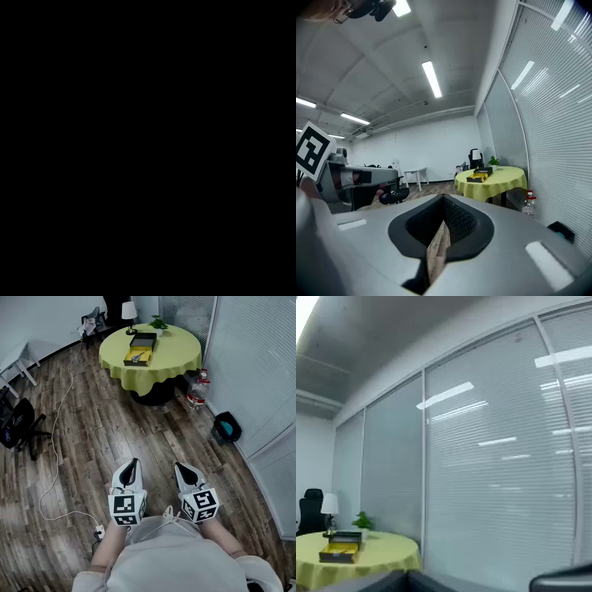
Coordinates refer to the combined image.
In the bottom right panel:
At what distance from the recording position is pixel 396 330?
2.367 m

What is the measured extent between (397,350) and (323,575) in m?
2.507

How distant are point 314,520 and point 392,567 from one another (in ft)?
8.043

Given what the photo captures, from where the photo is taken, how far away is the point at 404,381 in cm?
197.6

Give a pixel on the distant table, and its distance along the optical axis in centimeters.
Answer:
[356, 559], 73.6 centimeters

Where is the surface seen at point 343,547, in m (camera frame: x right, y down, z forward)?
(-0.621, 0.645, 0.865)

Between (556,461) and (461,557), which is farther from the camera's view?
(461,557)

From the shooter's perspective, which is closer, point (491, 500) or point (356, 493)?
point (491, 500)

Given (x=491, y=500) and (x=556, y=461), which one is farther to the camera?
(x=491, y=500)

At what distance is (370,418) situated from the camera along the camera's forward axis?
2277mm

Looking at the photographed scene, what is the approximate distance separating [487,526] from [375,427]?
1745 mm

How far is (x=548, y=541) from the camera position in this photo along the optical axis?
2.945 feet

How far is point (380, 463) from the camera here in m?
1.927

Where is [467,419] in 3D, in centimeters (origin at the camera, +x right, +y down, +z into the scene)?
(18.2, -19.1, 142.4)

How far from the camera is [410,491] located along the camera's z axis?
1.578 meters

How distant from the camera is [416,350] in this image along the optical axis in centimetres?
197.0

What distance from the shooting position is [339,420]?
2.924 metres

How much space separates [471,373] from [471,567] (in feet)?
4.898
